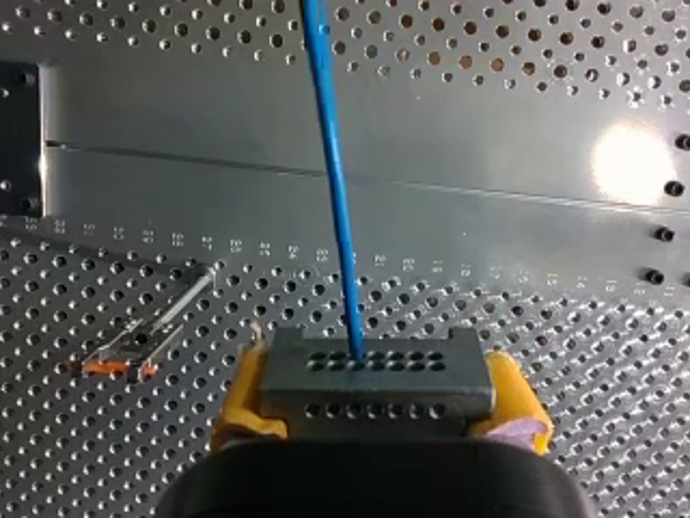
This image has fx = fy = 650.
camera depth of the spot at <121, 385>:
48 cm.
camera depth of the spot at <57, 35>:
42 cm.
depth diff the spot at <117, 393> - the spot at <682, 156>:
6 cm.
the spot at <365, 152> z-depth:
43 cm.
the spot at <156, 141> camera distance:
44 cm.
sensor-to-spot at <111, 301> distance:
46 cm.
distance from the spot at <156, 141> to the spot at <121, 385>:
18 cm.
